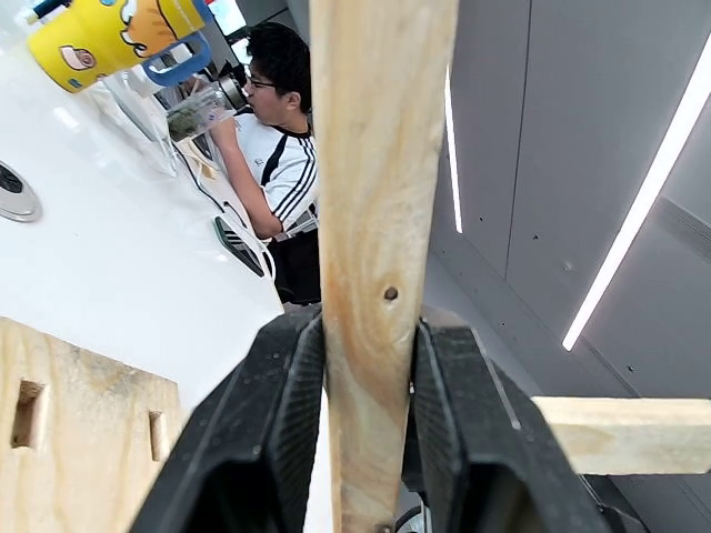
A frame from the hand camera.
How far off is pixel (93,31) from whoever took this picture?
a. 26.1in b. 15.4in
b. 15.4in
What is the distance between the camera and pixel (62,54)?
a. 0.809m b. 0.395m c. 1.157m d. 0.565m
b. 0.395m
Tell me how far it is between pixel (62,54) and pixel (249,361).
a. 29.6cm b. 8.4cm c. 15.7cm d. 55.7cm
d. 55.7cm
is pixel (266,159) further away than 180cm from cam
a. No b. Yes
a. No
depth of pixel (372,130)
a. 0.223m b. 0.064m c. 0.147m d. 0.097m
b. 0.064m
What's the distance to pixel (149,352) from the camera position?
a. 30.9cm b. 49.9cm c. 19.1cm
a. 30.9cm
